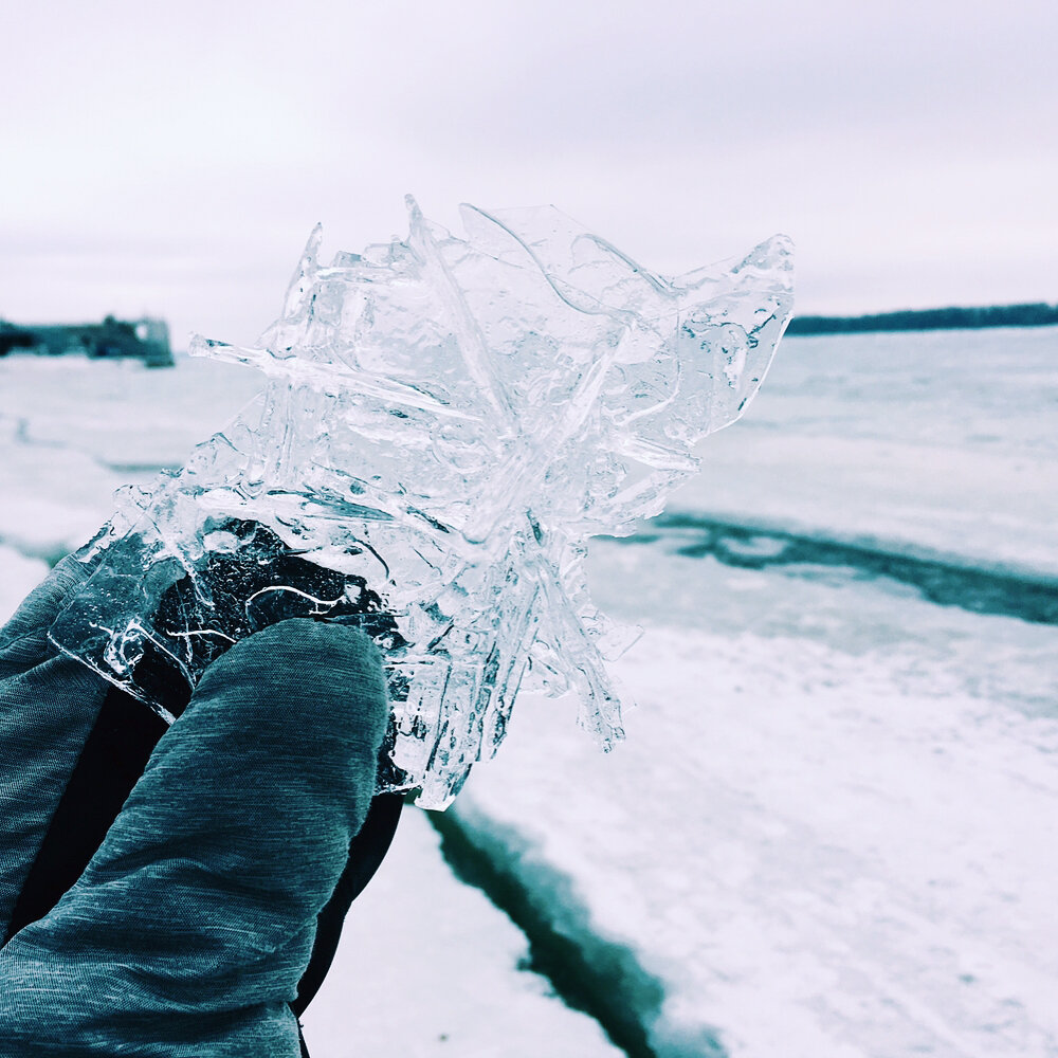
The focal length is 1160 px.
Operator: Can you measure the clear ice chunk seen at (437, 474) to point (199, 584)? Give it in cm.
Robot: 4.3 cm
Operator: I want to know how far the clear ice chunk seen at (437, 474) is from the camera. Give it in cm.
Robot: 19.7 cm
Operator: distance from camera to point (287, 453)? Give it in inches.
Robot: 7.9 in
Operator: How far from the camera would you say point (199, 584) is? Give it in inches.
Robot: 7.4 in
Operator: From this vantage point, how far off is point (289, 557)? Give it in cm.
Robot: 18.8 cm
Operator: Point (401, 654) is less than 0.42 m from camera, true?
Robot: yes
